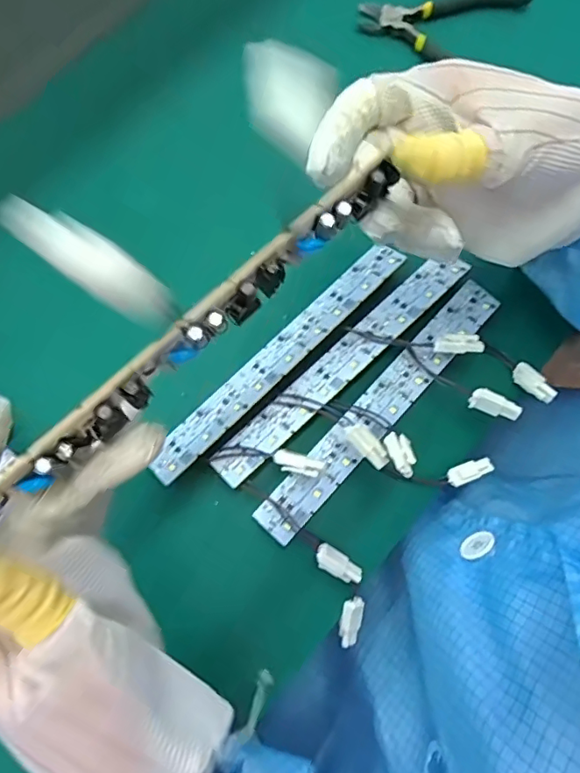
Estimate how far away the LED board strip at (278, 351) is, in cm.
30.8
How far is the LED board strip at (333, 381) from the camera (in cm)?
31.1
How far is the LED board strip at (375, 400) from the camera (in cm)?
30.7
